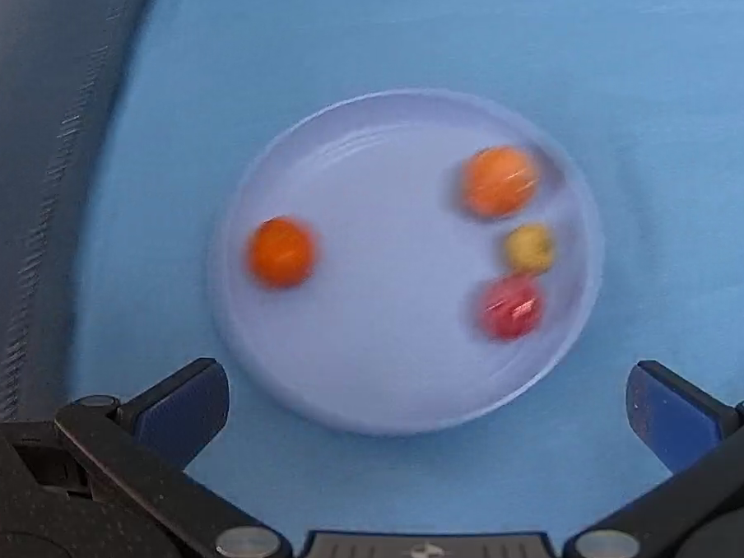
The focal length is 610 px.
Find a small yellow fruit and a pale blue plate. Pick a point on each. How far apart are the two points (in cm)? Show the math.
Small yellow fruit: at (528, 248), depth ≈ 30.7 cm
Pale blue plate: at (377, 345), depth ≈ 30.4 cm
Gap in the image plane ≈ 9.1 cm
Depth gap = 30.7 - 30.4 = 0.3 cm
Total distance = √(gap in the image plane² + depth gap²) = √(9.1² + 0.3²) = 9.1 cm
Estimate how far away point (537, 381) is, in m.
0.29
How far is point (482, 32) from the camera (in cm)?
42.4
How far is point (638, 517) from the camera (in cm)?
6.5
